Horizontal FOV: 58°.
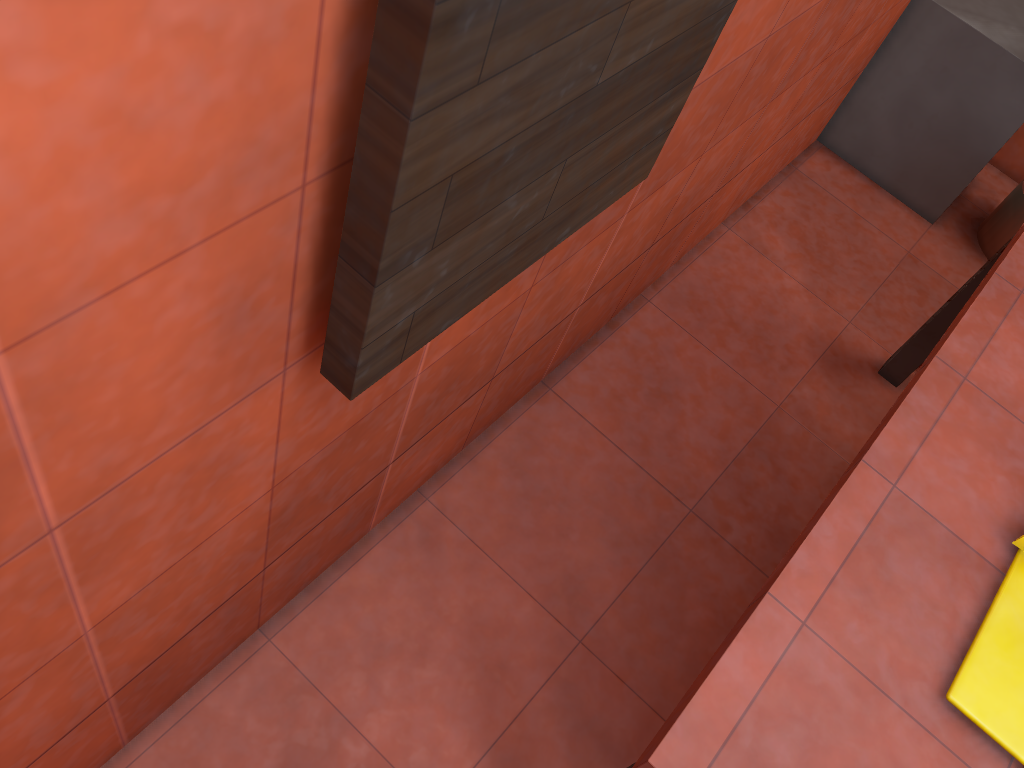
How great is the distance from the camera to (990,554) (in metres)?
1.35

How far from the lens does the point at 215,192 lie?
0.75 meters

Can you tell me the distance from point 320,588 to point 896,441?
1123 millimetres

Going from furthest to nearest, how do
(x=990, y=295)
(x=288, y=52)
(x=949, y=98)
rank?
1. (x=949, y=98)
2. (x=990, y=295)
3. (x=288, y=52)

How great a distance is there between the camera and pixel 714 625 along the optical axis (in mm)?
2055

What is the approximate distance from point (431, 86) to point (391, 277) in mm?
227

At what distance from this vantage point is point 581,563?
2.06 meters

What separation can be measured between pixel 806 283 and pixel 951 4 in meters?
0.92

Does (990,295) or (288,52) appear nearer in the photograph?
(288,52)

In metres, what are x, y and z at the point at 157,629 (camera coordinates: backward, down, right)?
(-1.347, 0.356, -0.515)

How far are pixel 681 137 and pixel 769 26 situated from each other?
0.25m

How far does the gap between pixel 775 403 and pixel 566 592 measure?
842mm

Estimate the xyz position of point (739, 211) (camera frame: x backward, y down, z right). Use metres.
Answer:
(-2.868, -0.533, 0.703)

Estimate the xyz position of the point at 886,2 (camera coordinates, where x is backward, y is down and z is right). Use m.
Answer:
(-2.465, -1.014, 0.995)

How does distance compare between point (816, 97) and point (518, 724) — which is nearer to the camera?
point (518, 724)

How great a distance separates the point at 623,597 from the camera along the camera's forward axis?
6.681ft

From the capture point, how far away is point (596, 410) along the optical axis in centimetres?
230.1

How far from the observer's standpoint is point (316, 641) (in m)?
1.81

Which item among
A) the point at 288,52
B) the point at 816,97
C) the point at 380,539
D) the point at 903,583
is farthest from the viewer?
the point at 816,97

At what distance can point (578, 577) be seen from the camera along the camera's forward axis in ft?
6.68

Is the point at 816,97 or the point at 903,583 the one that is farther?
the point at 816,97

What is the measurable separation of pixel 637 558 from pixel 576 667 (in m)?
0.30

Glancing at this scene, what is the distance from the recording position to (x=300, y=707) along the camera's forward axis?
173.9 cm
